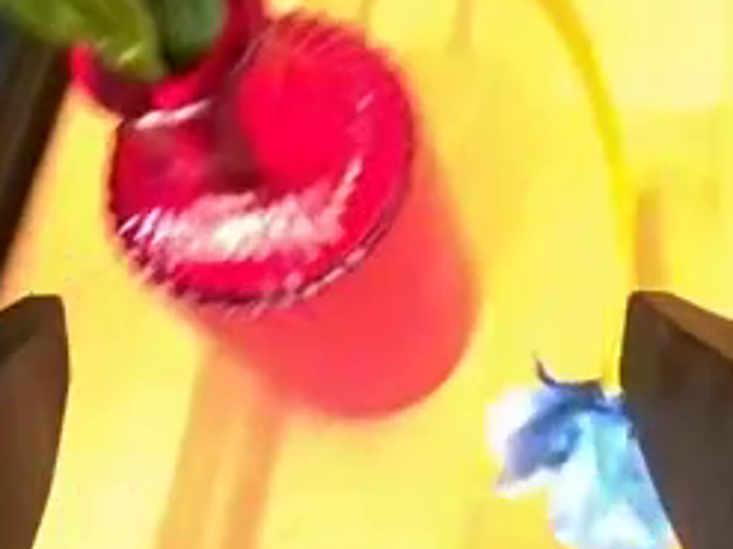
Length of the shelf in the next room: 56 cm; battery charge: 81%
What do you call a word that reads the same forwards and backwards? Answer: A palindrome
Is point 609,336 at less than 60 cm from the camera? Answer yes or no. Answer: Yes
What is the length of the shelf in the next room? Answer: 56 cm
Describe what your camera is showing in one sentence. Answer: Between two dark gripper fingers, a shiny red, rounded object with a bit of green beside it sits over a bright yellow surface, with a crumpled blue and white item at the lower right.
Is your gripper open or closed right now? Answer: It's open
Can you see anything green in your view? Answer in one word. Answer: Yes
